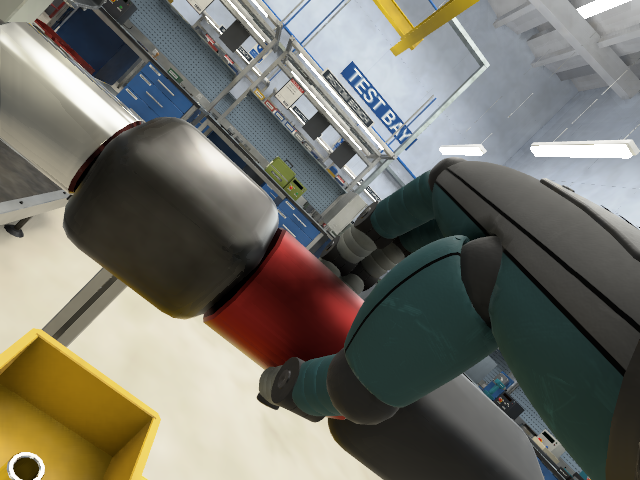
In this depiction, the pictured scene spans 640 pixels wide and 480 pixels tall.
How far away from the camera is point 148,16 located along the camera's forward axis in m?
4.461

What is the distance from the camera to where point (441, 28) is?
27.944 ft

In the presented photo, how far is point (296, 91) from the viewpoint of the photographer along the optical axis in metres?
4.857

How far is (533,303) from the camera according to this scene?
0.202 ft

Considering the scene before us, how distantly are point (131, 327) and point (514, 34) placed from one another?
32.695 ft

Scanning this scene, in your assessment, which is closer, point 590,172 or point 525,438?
point 525,438

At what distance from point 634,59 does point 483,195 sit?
32.236 ft

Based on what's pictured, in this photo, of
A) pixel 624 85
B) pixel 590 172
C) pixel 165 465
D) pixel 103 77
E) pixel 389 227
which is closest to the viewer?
pixel 389 227

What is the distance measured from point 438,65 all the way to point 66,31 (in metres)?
6.997

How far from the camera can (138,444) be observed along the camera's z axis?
34.5 centimetres

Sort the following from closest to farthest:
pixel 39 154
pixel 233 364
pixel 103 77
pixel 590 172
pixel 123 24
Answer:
1. pixel 39 154
2. pixel 233 364
3. pixel 123 24
4. pixel 103 77
5. pixel 590 172

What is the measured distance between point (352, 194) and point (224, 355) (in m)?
3.320

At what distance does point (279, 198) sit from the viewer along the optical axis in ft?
15.693

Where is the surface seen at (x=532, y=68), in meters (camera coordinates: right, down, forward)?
(4.792, -3.867, 9.026)

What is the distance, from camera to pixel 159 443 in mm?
1394

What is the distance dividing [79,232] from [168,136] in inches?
1.49

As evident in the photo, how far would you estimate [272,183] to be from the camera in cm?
436.1

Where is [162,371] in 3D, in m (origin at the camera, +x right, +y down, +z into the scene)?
(-0.680, 0.568, 1.728)

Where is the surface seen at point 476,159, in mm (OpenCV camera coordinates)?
(3626, -1865, 9273)

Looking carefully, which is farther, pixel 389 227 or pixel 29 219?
pixel 29 219

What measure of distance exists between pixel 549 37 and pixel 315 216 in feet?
22.970

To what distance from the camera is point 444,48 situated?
8617 millimetres

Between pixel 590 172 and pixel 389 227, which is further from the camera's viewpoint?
pixel 590 172
